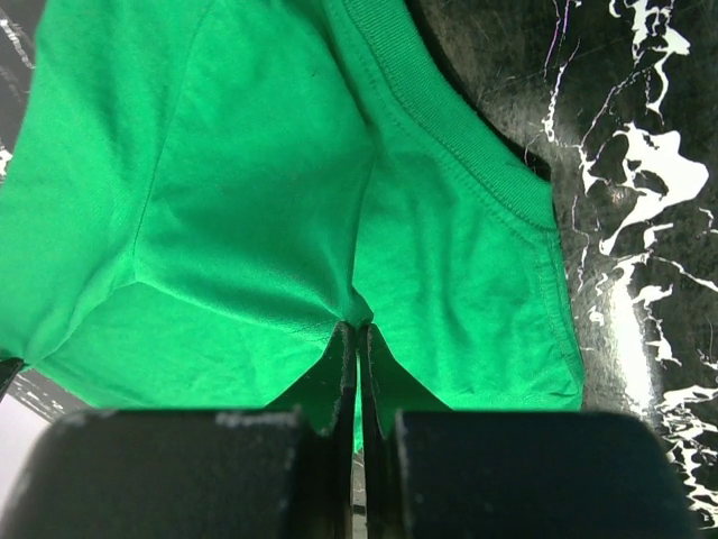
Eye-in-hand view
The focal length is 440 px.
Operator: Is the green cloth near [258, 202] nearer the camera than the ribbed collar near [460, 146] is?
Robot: no
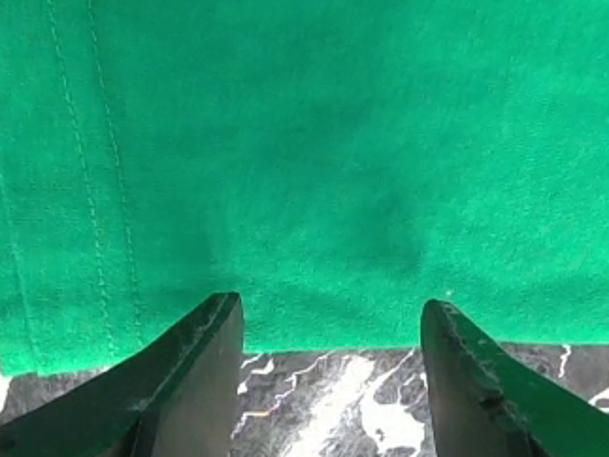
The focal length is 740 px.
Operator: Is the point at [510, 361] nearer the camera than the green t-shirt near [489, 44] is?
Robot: yes
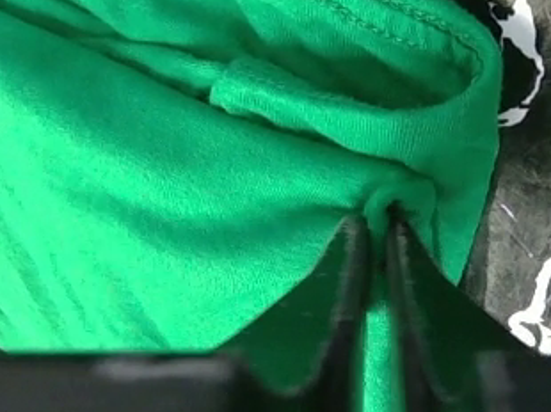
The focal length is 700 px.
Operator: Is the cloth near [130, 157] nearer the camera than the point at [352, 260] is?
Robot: no
